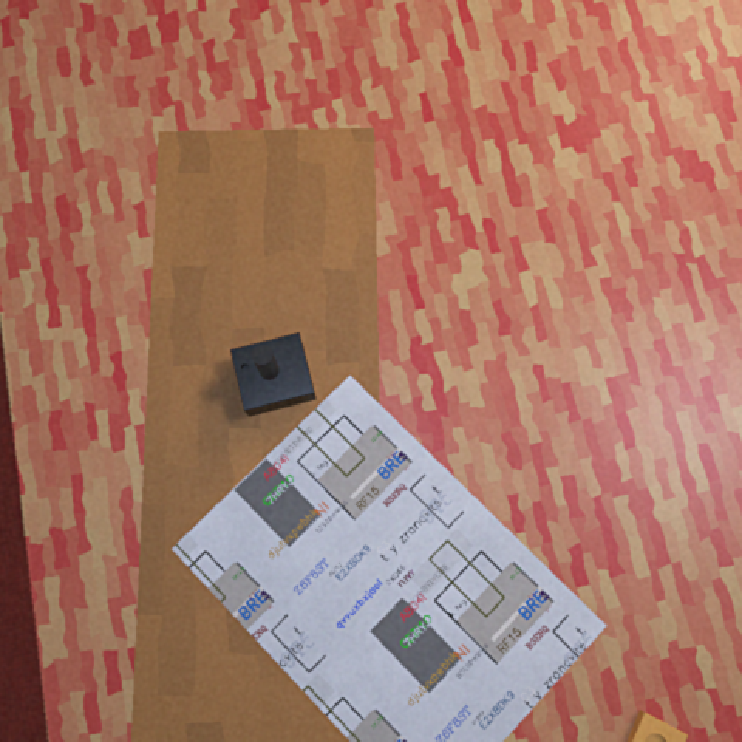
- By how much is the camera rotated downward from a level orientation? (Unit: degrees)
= 77
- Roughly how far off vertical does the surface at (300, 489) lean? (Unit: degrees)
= 90
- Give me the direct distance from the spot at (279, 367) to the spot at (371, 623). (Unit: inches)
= 8.8
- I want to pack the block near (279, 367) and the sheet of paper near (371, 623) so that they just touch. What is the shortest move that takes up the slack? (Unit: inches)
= 0.2
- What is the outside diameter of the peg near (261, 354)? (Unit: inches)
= 0.7
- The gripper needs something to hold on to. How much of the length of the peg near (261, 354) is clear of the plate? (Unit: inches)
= 2.1
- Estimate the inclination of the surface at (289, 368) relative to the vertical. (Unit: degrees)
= 90
